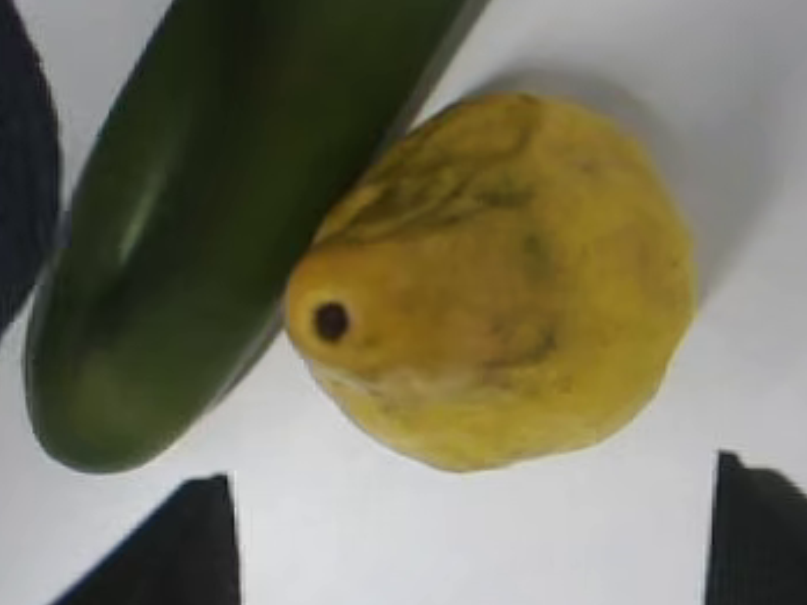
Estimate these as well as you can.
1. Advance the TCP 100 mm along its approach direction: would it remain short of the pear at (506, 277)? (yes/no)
no
